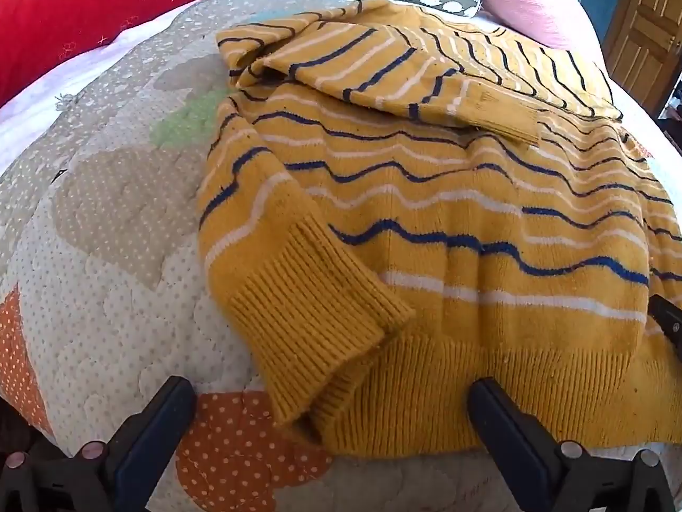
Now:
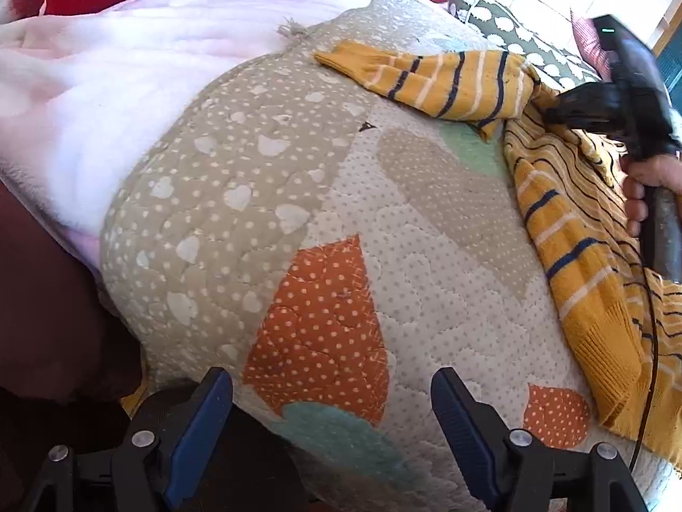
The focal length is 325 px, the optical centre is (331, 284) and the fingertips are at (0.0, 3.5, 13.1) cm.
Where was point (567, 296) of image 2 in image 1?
[207, 254]
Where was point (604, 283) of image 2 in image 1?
[268, 204]
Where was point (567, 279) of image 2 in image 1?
[213, 226]
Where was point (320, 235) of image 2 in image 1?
[3, 292]
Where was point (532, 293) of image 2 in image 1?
[174, 268]
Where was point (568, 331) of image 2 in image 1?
[221, 304]
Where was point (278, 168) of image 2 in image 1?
out of view
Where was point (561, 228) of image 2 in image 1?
[224, 160]
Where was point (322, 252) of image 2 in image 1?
[3, 305]
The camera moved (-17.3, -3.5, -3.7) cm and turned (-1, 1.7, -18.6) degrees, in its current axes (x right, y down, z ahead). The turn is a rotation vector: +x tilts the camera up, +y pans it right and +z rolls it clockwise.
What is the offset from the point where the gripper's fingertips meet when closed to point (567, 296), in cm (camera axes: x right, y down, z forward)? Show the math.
In image 1: (207, 254)
Lens distortion: too large to triangulate
Estimated depth ≈ 14.8 cm
Right of the camera ≈ 13.3 cm
Down from the camera ≈ 0.7 cm
Offset = (right, down, depth) - fingertips = (13.3, 0.7, 14.8) - (0.0, 3.5, 13.1) = (13.3, -2.8, 1.7) cm
Is that point where the fingertips would close? no
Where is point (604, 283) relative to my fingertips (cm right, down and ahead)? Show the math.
In image 1: (268, 204)
Lens distortion: too large to triangulate
Estimated depth ≈ 13.9 cm
Right of the camera ≈ 15.8 cm
Down from the camera ≈ -0.1 cm
Offset = (right, down, depth) - fingertips = (15.8, -0.1, 13.9) - (0.0, 3.5, 13.1) = (15.8, -3.6, 0.8) cm
Is that point where the fingertips would close? no
